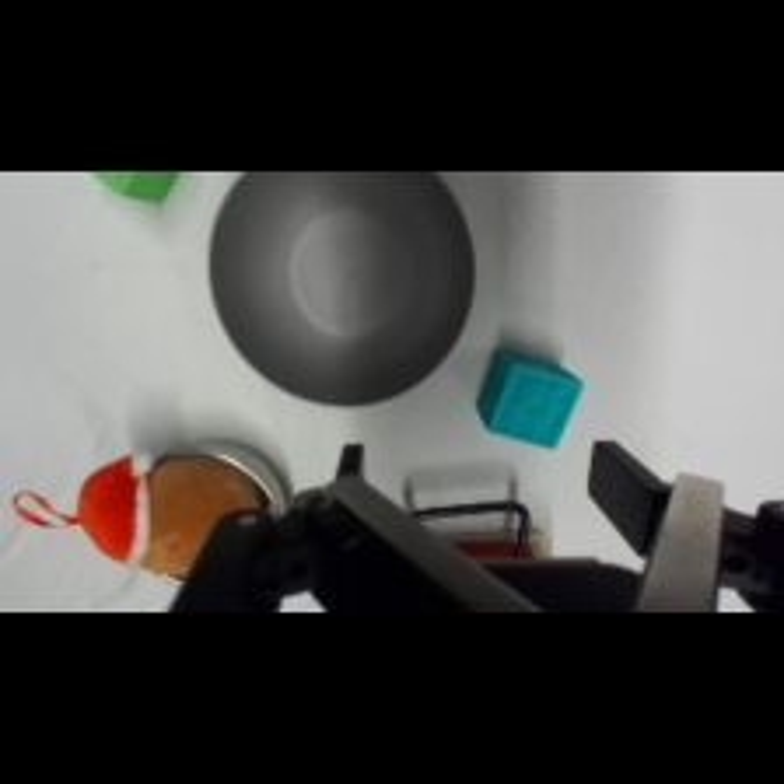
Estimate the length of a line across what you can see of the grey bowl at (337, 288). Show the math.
Physical size ≈ 17.3 cm
Edges: (215, 288), (470, 288)
Size in the image = 470 − 215 = 255 px
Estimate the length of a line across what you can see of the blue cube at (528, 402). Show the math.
Physical size ≈ 5.9 cm
Edges: (516, 440), (542, 364)
Size in the image = √((542 − 516)² + (440 − 364)²) = 80 px
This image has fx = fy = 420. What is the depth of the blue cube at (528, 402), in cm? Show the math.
Distance from the camera = focal length × physical size / size in the image = 420 × 5.9 / 80 = 31.0 cm
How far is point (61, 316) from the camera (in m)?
0.344
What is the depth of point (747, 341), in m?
0.345
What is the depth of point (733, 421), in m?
0.363
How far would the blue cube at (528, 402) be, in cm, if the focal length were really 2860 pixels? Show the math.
Distance from the camera = focal length × physical size / size in the image = 2860 × 5.9 / 80 = 210.9 cm
